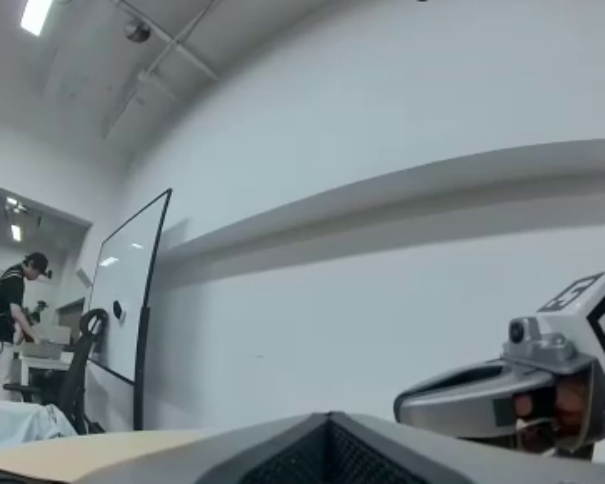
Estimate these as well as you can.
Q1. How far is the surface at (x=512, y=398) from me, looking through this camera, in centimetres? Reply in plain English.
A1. Measured from the camera, the surface at (x=512, y=398) is 10.0 cm away.

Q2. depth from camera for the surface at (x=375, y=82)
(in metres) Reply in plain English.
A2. The surface at (x=375, y=82) sits 0.868 m from the camera.

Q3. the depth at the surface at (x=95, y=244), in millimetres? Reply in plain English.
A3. The distance from the camera to the surface at (x=95, y=244) is 2457 mm.

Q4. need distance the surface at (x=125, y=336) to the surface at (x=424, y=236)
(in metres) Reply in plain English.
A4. The surface at (x=125, y=336) and the surface at (x=424, y=236) are 1.314 m apart.

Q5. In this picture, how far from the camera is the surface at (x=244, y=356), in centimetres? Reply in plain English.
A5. Along the camera's viewing axis, the surface at (x=244, y=356) is 93.3 cm out.

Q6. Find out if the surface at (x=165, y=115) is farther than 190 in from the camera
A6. No

